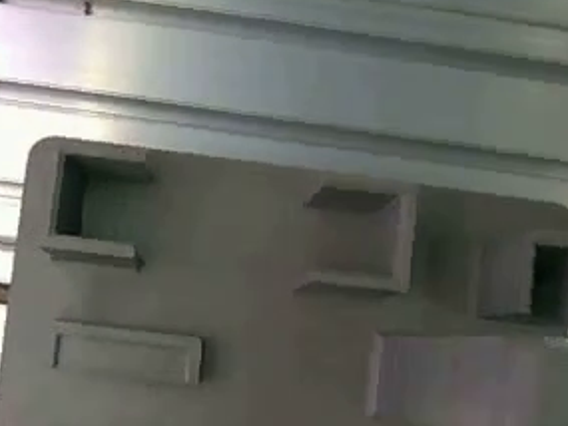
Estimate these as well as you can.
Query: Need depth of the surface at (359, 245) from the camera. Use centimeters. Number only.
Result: 30.9
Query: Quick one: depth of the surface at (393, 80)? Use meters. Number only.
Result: 0.334
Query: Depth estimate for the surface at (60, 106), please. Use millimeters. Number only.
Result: 313
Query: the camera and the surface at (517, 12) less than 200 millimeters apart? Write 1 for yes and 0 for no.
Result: 0
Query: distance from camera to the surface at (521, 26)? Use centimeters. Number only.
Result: 34.6
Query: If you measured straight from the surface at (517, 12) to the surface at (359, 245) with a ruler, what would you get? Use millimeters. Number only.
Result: 120
